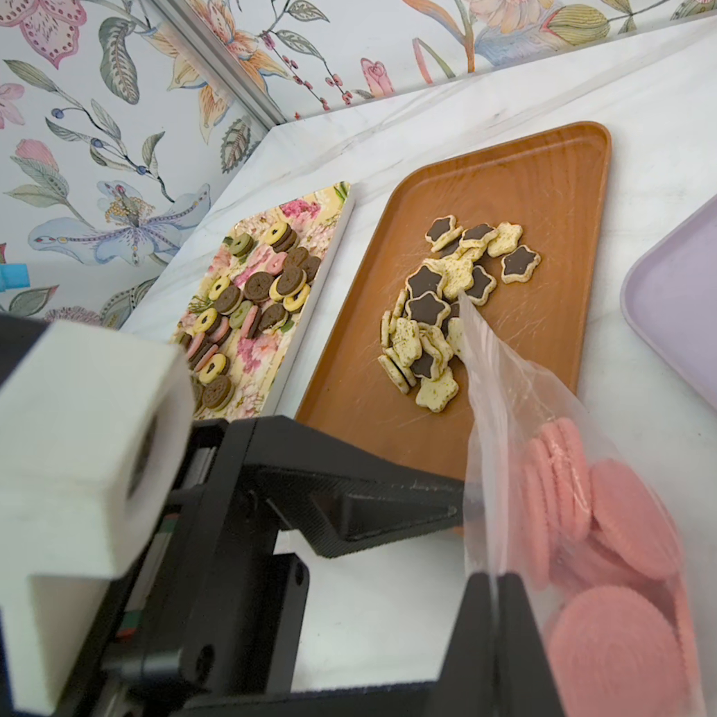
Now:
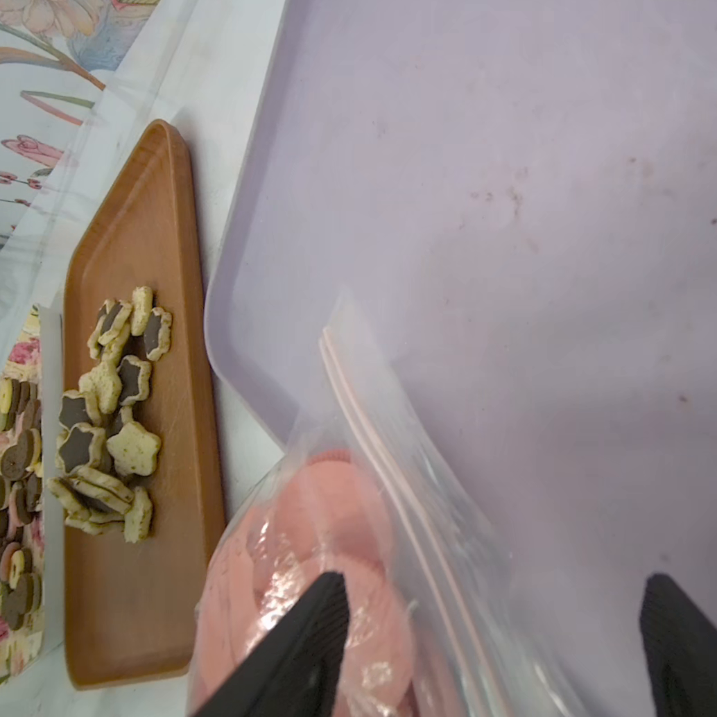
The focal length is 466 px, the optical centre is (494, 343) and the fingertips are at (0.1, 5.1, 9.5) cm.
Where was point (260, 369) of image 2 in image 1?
[669, 341]
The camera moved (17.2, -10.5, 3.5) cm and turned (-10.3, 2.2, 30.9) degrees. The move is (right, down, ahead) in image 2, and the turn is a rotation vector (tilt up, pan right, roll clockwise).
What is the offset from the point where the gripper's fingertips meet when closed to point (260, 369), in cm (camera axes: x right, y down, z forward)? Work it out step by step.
Match in image 1: (669, 341)
Lens distortion: small
Corrected for the turn = (669, 341) rotated by (10.3, -2.2, -30.9) degrees = (607, 173)
Disparity in x = 607 - 260 = 347 px
Pixels from centre = 607 - 494 = 113 px
Depth = (focal length × move right - pixels from centre × move ahead) / disparity = (466 × 17.2 - 113 × 3.5) / 347 = (8015.2 - 395.5) / 347 = 7619.7 / 347 = 22.0 cm
Right of the camera = (x - centre x) × depth / focal length = (260 - 494) × 22.0 / 466 = -11.0 cm
Down from the camera = (y - centre y) × depth / focal length = (369 - 343) × 22.0 / 466 = 1.2 cm
From the fingertips = (right, down, depth) - fingertips = (-11.0, 1.2, 22.0) - (0.1, 5.1, 9.5) = (-11.1, -3.9, 12.5) cm
Between the fingers? no
